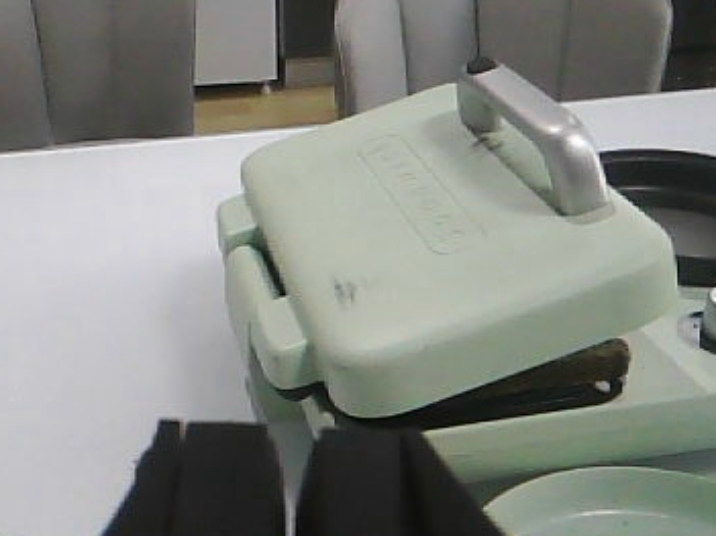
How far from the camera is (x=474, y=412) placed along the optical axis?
0.451 metres

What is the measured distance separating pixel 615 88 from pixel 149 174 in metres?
0.811

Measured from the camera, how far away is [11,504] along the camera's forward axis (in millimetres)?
480

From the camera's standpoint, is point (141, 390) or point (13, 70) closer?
point (141, 390)

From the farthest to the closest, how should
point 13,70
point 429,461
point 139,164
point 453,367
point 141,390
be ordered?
point 13,70, point 139,164, point 141,390, point 453,367, point 429,461

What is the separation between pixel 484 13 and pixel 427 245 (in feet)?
3.498

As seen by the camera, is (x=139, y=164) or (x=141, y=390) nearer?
(x=141, y=390)

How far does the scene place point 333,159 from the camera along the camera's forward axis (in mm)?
575

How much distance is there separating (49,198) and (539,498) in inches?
19.86

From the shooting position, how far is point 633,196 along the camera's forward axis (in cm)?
67.8

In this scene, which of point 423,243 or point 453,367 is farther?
point 423,243

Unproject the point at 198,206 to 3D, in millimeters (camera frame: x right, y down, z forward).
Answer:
(-128, -49, 798)

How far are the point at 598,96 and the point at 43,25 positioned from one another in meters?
0.919

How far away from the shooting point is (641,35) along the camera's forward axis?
4.597 ft

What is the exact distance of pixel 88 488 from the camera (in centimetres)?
49.2

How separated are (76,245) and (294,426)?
28.3cm

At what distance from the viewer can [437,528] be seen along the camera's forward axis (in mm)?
88

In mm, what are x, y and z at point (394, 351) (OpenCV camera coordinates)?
(15, 35, 420)

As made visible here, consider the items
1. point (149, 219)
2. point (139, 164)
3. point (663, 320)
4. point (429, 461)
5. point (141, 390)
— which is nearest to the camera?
point (429, 461)

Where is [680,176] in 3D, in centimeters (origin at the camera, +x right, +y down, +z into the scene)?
(21.6, -6.2, 68.7)

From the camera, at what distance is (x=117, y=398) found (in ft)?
1.839

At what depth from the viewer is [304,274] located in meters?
0.483

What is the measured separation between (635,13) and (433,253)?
1.052 metres
